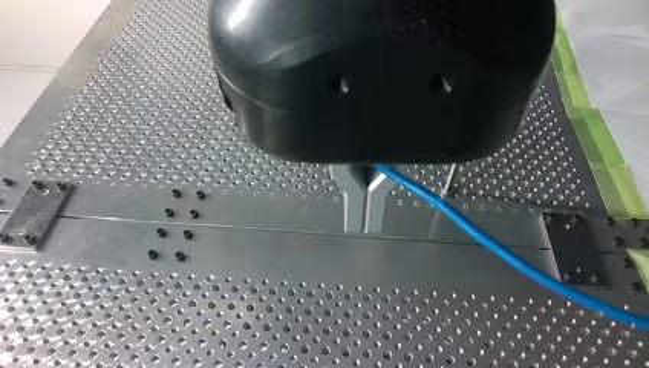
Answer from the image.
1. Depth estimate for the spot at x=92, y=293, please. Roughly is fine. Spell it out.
Forty-nine centimetres.
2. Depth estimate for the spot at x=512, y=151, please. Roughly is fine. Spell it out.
Sixty-four centimetres.
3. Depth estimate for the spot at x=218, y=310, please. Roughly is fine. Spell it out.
Forty-eight centimetres.
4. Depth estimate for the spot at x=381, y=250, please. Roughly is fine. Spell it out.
Fifty-three centimetres.
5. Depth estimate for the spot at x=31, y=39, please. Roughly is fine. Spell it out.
Eighty-one centimetres.
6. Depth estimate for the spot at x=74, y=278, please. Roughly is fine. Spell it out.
Fifty centimetres.
